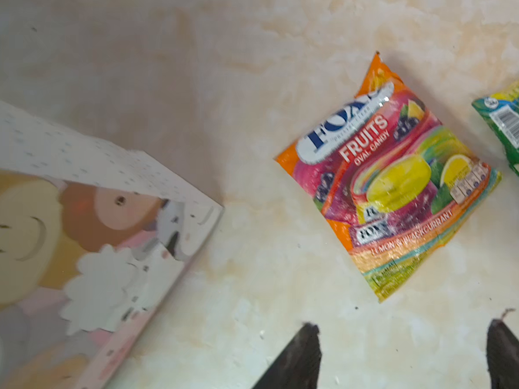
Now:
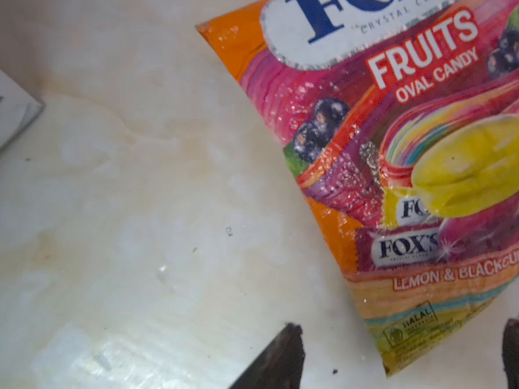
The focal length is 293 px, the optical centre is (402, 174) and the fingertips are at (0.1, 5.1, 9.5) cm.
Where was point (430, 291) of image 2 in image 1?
[391, 252]
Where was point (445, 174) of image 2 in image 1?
[382, 191]
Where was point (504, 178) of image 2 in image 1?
[412, 186]
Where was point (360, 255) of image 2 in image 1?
[352, 240]
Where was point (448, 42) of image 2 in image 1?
[374, 131]
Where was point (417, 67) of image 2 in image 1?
[362, 147]
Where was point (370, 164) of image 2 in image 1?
[348, 196]
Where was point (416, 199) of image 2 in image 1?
[371, 207]
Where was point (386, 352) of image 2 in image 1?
[376, 290]
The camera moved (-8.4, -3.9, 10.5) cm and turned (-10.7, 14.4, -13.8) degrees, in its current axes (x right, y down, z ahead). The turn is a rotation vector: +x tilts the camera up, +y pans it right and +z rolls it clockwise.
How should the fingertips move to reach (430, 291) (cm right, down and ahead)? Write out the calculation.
Same point in image 1: (391, 252)
Lens distortion: small
Without the rotation = (391, 252) rotated by (10.7, -14.4, 13.8) degrees = (305, 184)
Parallax in x = 305 - 430 = -125 px
Pixels from centre = 305 - 402 = -97 px
Depth = (focal length * move right - pixels from centre * move ahead) / parallax = (293 * (-8.4) - (-97) * 10.5) / (-125) = (-2461.2 - (-1018.5)) / (-125) = -1442.7 / (-125) = 11.5 cm
Right of the camera: about 1.1 cm
Down from the camera: about 4.3 cm
From the fingertips = (right, down, depth) - fingertips = (1.1, 4.3, 11.5) - (0.1, 5.1, 9.5) = (1.0, -0.8, 2.0) cm
Would the fingertips close on that exact spot? no
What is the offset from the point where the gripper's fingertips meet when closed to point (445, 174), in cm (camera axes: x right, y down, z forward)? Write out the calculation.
Same point in image 1: (382, 191)
Lens distortion: small
Without the rotation = (382, 191) rotated by (10.7, -14.4, 13.8) degrees = (308, 121)
Parallax in x = 308 - 445 = -137 px
Pixels from centre = 308 - 402 = -94 px
Depth = (focal length * move right - pixels from centre * move ahead) / parallax = (293 * (-8.4) - (-94) * 10.5) / (-137) = (-2461.2 - (-987)) / (-137) = -1474.2 / (-137) = 10.8 cm
Right of the camera = (x - centre x) * depth / focal length = (445 - 402) * 10.8 / 293 = 1.6 cm
Down from the camera = (y - centre y) * depth / focal length = (174 - 174) * 10.8 / 293 = 0.0 cm
From the fingertips = (right, down, depth) - fingertips = (1.6, 0.0, 10.8) - (0.1, 5.1, 9.5) = (1.5, -5.1, 1.3) cm
Would the fingertips close on that exact spot? no
